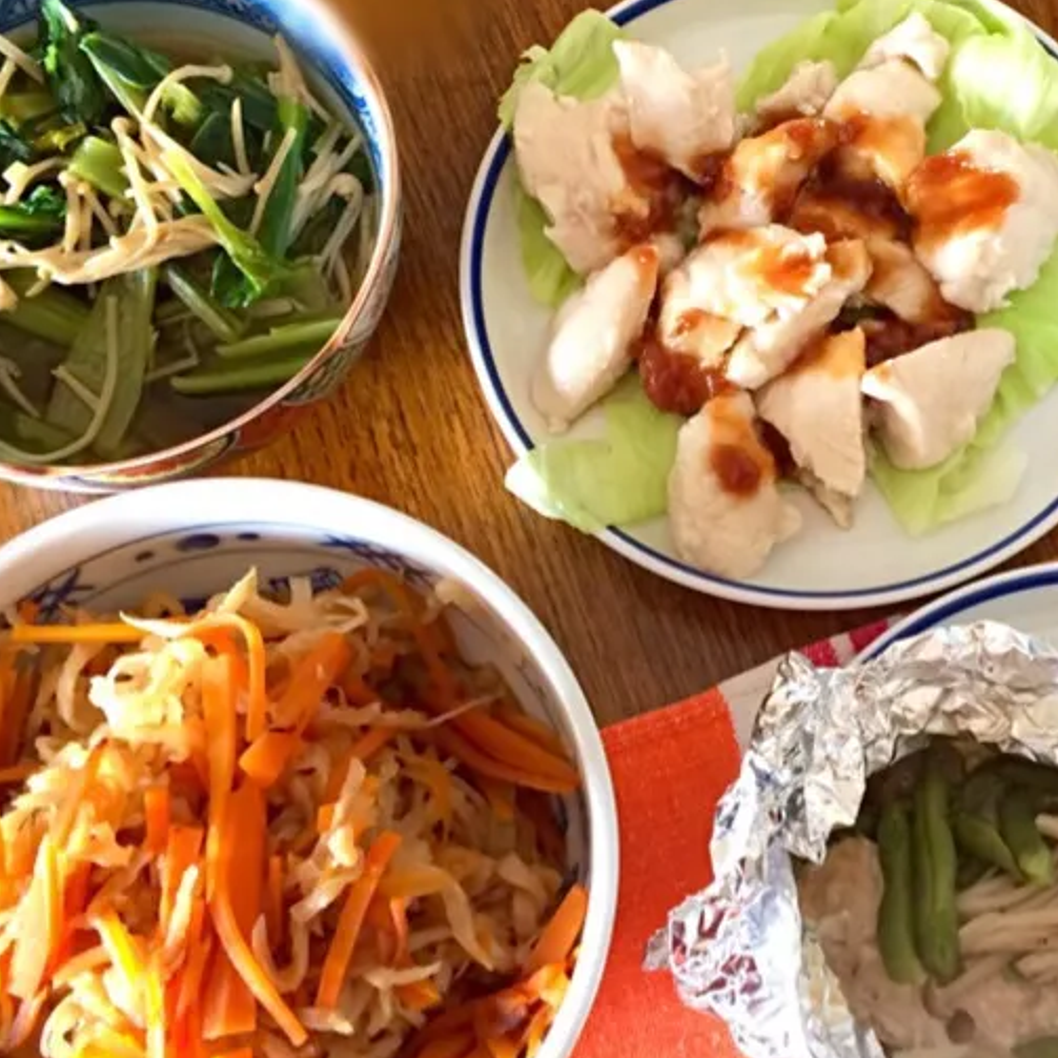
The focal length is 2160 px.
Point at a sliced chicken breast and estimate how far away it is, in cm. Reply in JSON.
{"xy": [758, 299], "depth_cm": 53.0}
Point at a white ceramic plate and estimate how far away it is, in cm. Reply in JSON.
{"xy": [1042, 432], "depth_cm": 54.2}
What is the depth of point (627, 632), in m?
0.526
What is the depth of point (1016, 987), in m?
0.486
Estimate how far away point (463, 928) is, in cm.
44.2
